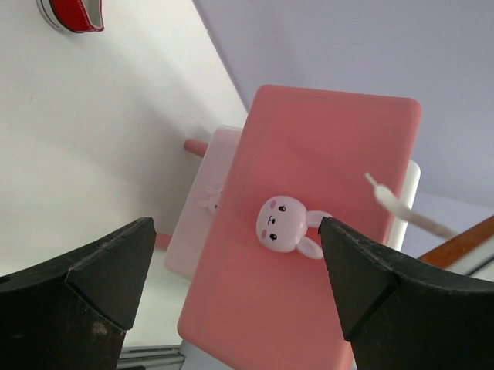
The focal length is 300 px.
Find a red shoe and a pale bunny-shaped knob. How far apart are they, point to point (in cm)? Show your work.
Red shoe: pixel (69, 15), depth ≈ 37.1 cm
Pale bunny-shaped knob: pixel (285, 220), depth ≈ 27.7 cm
Offset in the image plane ≈ 35.4 cm
Depth offset = 37.1 - 27.7 = 9.4 cm
Straight-line distance = √(offset in the image plane² + depth offset²) = √(35.4² + 9.4²) = 36.6 cm
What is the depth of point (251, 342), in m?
0.294
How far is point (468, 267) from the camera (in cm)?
20.2
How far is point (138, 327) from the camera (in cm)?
71.2
